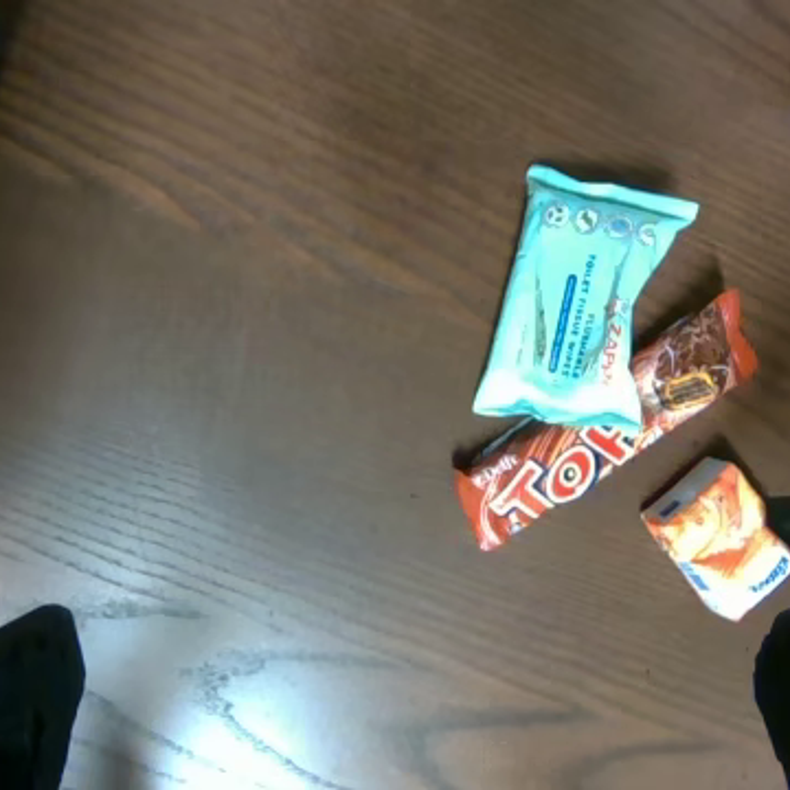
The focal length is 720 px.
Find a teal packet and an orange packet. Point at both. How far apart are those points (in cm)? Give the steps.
Teal packet: pixel (602, 229), depth ≈ 34.5 cm
Orange packet: pixel (705, 518), depth ≈ 37.4 cm
Difference in the image plane ≈ 15.8 cm
Depth difference = 37.4 − 34.5 = 2.9 cm
Straight-line distance = √(difference in the image plane² + depth difference²) = √(15.8² + 2.9²) = 16.1 cm
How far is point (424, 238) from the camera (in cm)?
36.8
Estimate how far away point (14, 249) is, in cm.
33.5
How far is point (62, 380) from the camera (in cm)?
34.2
